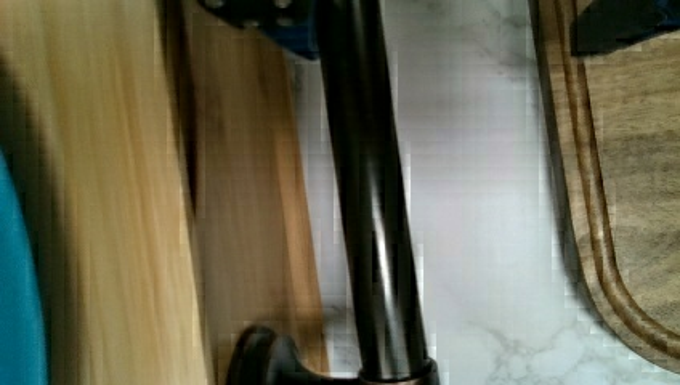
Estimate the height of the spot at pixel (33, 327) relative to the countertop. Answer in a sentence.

Its height is 15.1 cm.

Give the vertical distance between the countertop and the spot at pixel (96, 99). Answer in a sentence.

It's 12.9 cm up.

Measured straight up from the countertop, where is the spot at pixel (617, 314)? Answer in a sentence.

It's 1.6 cm up.

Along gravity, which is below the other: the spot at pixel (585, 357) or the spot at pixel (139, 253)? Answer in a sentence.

The spot at pixel (585, 357) is lower.

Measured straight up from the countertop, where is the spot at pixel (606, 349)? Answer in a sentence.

Its height is 0.0 cm.

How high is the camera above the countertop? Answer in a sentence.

It's 23.9 cm up.

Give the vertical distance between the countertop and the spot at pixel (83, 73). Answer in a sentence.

It's 12.9 cm up.

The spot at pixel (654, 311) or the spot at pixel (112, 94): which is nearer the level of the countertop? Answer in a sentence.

It's the spot at pixel (654, 311).

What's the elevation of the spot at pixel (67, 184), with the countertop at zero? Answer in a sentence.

It's 12.9 cm up.

